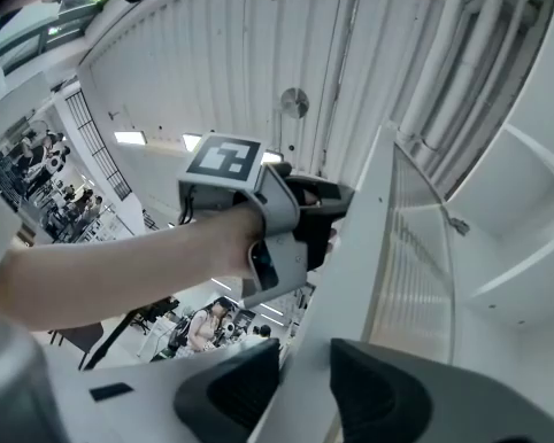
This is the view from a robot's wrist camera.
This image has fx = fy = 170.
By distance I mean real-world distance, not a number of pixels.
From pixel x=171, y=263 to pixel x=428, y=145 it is 117.4 centimeters.
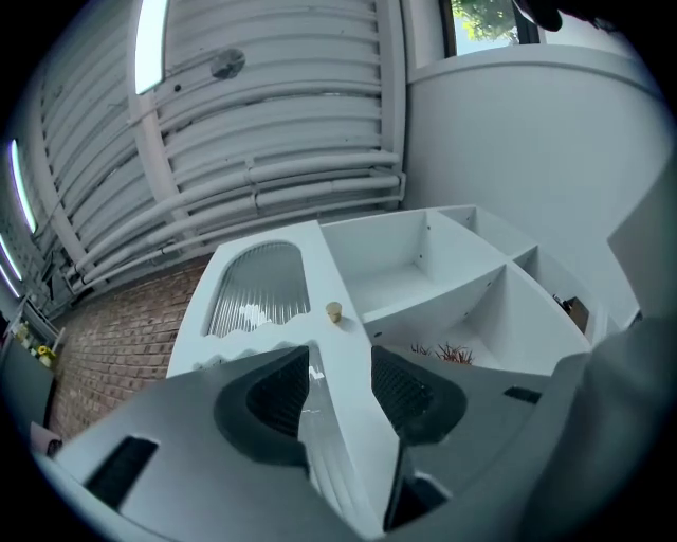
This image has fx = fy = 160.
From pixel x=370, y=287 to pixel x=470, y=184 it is 83.3 centimeters.
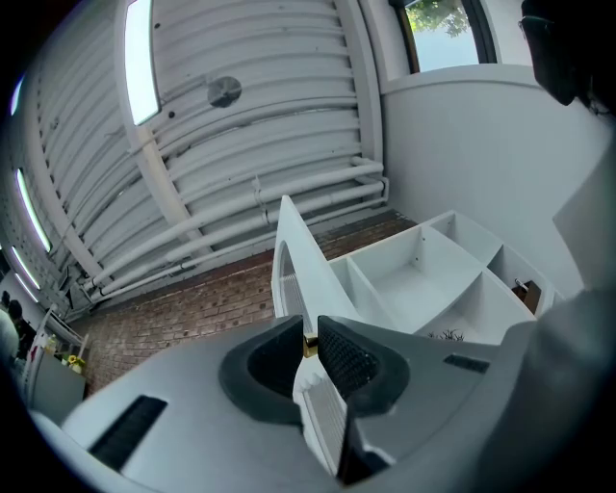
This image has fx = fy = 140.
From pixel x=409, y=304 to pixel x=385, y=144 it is 131.5 centimeters.
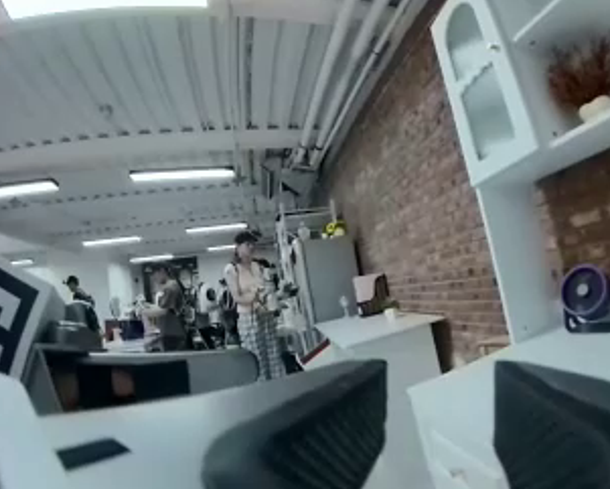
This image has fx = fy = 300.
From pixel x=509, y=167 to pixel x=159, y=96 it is 311.8 centimeters.
